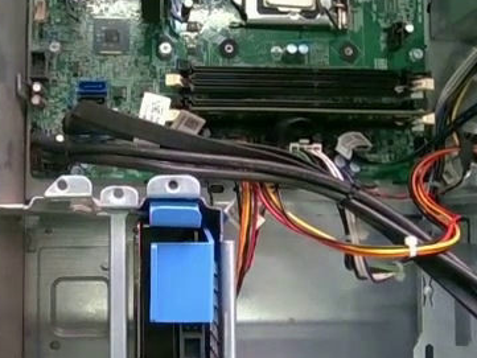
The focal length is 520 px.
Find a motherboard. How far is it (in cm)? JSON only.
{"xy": [225, 7], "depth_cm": 32.2}
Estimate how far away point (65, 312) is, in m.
0.32
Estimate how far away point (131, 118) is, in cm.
24.5
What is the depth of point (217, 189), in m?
0.33
